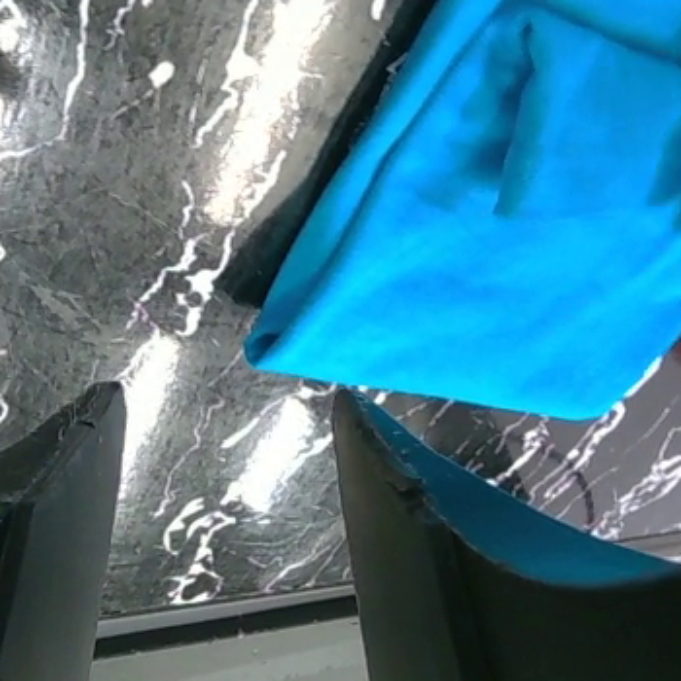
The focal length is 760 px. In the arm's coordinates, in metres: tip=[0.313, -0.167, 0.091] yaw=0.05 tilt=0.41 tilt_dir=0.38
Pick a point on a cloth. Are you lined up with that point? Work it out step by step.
Cloth: pixel (645, 22)
Where the gripper would land: (120, 192)
Error right in the picture ≈ 0.157 m
Error up in the picture ≈ 0.030 m
Picture right, in the arm's axes = (cos(yaw), sin(yaw)) = (cos(0.05), sin(0.05)) = (0.999, 0.050)
Picture up, in the arm's axes = (-sin(yaw), cos(yaw)) = (-0.050, 0.999)
Move = error right * picture right + error up * picture up = 0.157 * (0.999, 0.050) + 0.030 * (-0.050, 0.999) = (0.155, 0.038) m
Goal = tip + move = (0.313, -0.167) + (0.155, 0.038) = (0.468, -0.129) m
Length of the move = sqrt(0.155^2 + 0.038^2) = 0.160 m
Lined up (within 0.02 m)? 0.160 >= 0.02, so no
